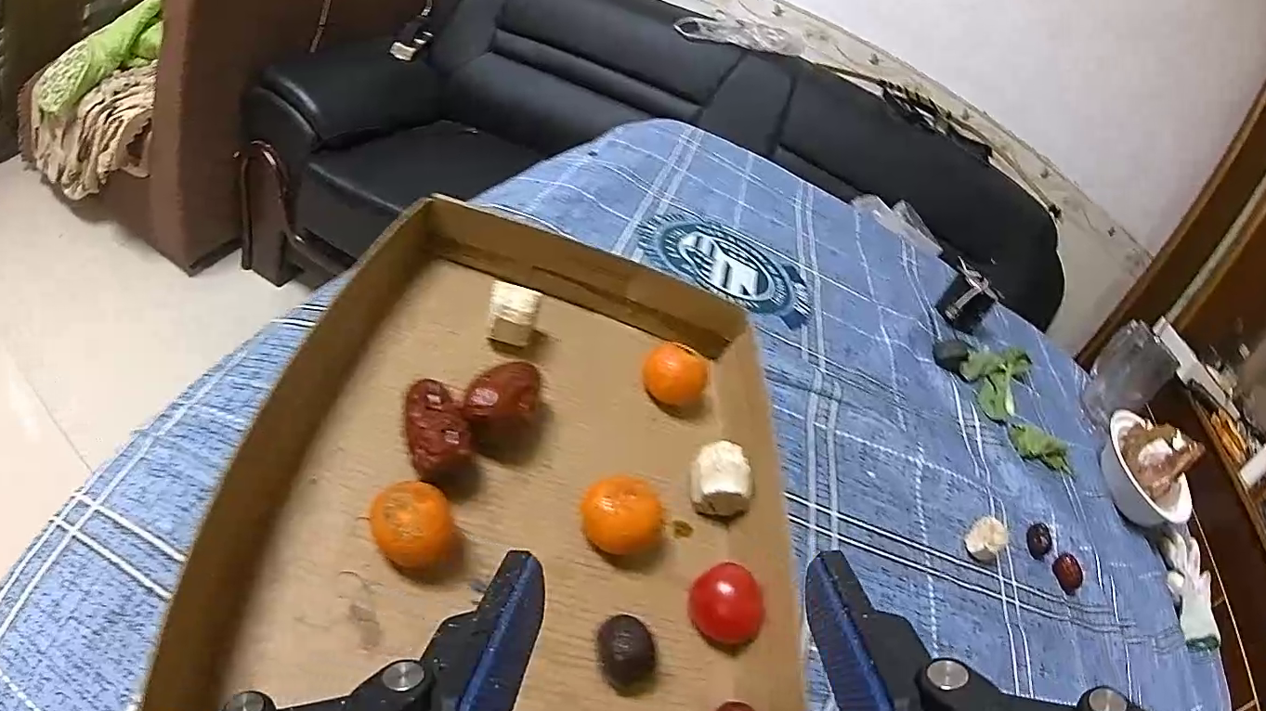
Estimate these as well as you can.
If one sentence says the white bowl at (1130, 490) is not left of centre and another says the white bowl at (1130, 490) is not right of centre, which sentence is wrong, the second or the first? the second
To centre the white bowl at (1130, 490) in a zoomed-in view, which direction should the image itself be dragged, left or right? left
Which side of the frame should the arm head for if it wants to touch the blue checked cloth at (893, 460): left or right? right
